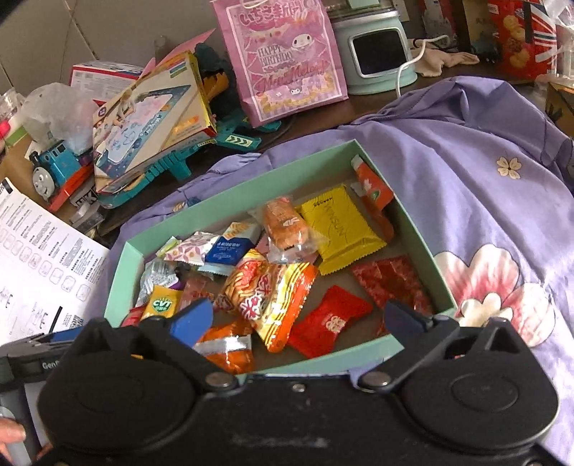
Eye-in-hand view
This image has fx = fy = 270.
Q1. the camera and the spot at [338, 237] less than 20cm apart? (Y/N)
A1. N

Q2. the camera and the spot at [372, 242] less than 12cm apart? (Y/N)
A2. N

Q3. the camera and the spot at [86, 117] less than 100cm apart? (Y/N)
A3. Y

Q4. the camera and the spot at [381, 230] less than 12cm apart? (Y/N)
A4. N

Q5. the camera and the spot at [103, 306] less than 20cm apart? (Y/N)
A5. N

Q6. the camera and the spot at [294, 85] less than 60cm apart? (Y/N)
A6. Y

